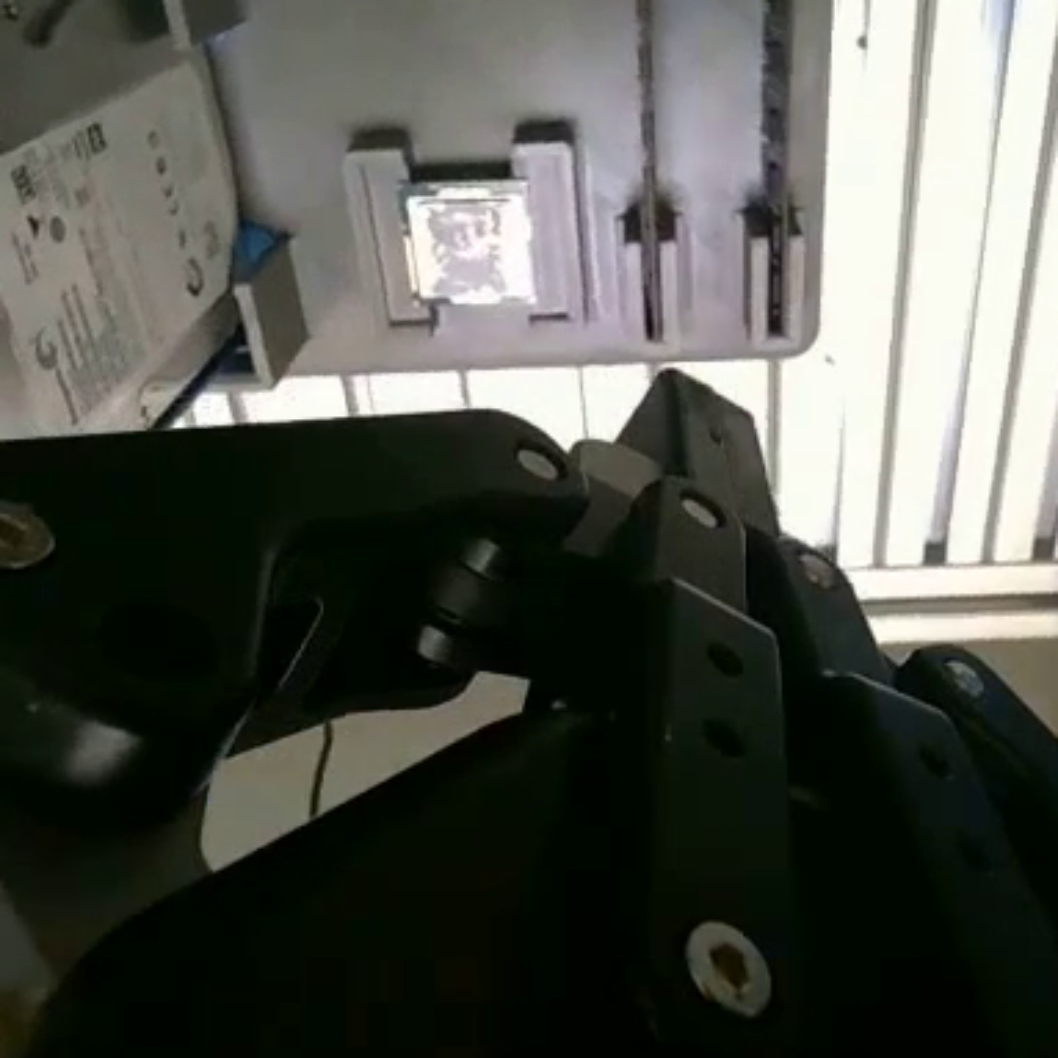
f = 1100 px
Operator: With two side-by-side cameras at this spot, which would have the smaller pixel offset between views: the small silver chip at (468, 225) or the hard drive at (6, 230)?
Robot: the small silver chip
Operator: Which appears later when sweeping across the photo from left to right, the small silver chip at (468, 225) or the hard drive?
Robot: the small silver chip
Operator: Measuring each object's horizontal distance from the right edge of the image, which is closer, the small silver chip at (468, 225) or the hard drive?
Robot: the small silver chip
